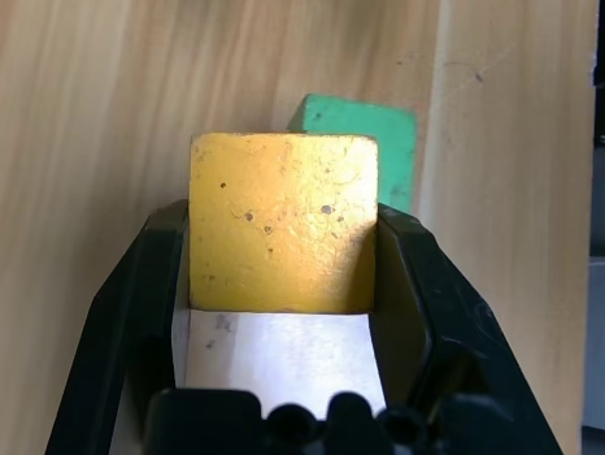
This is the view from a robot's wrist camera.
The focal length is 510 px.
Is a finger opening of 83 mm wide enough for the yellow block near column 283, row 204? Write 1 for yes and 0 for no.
1
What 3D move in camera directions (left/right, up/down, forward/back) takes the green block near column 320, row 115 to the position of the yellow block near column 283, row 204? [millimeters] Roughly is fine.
Left: 18 mm, down: 30 mm, back: 72 mm
